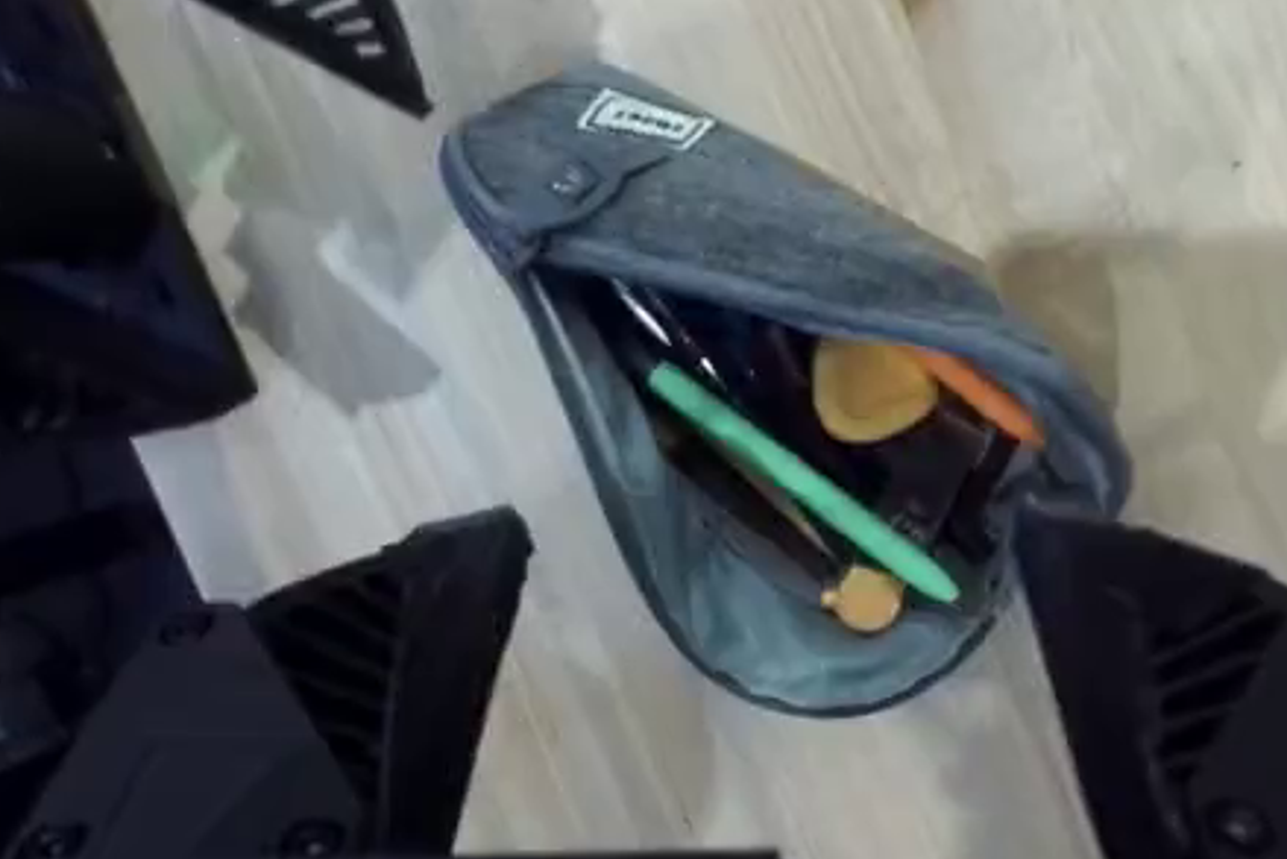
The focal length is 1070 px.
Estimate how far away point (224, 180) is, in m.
0.417
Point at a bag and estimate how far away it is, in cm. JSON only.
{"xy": [766, 388], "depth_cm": 33.8}
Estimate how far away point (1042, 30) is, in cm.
32.8
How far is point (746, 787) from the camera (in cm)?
40.6
